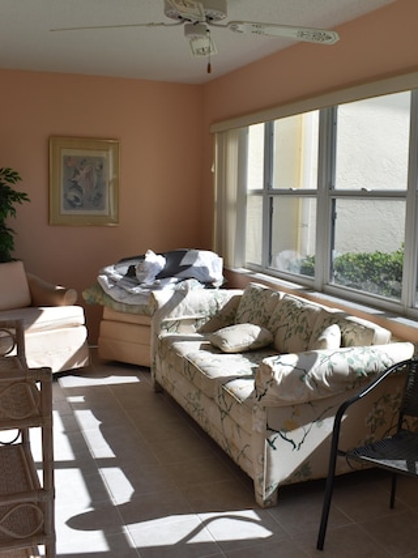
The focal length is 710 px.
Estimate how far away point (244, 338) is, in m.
4.39
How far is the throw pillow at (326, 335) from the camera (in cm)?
365.0
